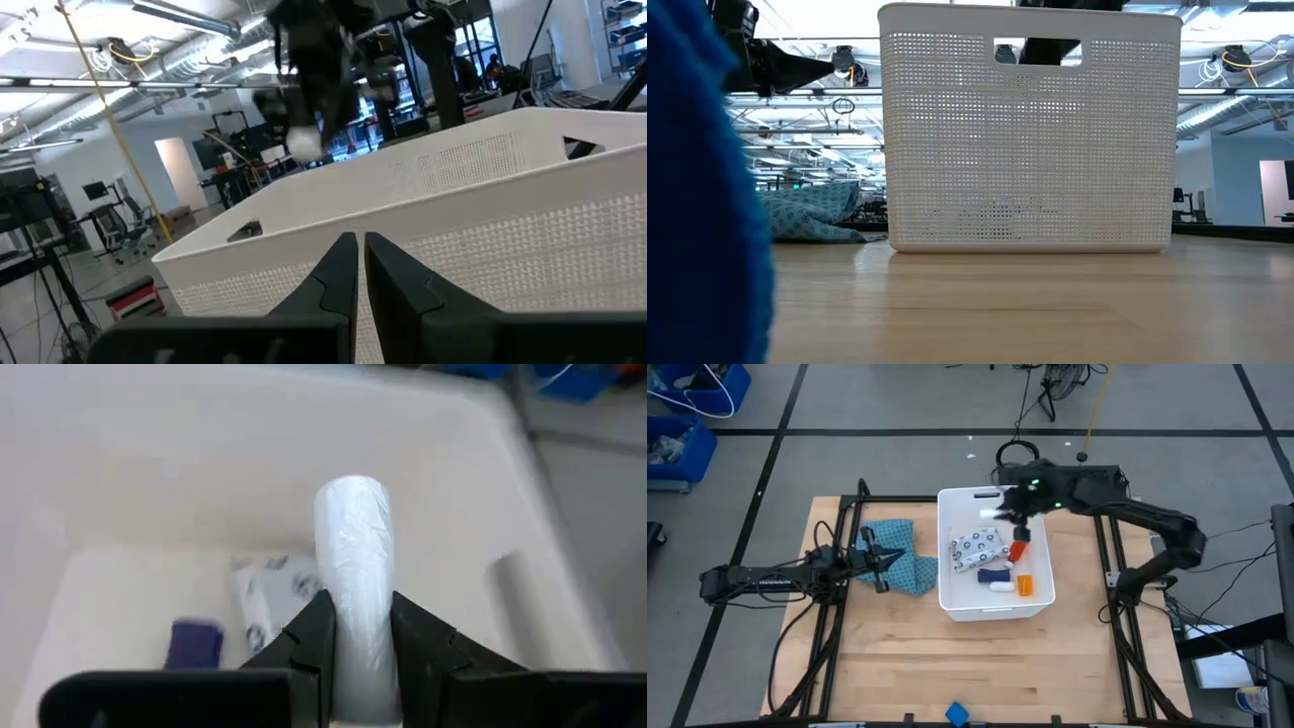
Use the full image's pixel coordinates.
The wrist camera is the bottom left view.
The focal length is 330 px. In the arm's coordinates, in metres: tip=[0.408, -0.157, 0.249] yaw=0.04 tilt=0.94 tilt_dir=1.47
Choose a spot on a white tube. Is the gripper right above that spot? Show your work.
White tube: pixel (353, 570)
Going straight down, the gripper lands at: (356, 602)
Error right in the picture ≈ -0.006 m
Error up in the picture ≈ 0.002 m
Picture right, in the arm's axes = (cos(yaw), sin(yaw)) = (cos(0.04), sin(0.04)) = (0.999, 0.040)
Picture up, in the arm's axes = (-sin(yaw), cos(yaw)) = (-0.040, 0.999)
Move = error right × picture right + error up × picture up = -0.006 × (0.999, 0.040) + 0.002 × (-0.040, 0.999) = (-0.006, 0.002) m
Target = tip + move = (0.408, -0.157) + (-0.006, 0.002) = (0.402, -0.155) m
Length of the move = √((-0.006)² + 0.002²) = 0.006 m
Lined up (within 0.02 m)? 0.006 < 0.02, so yes
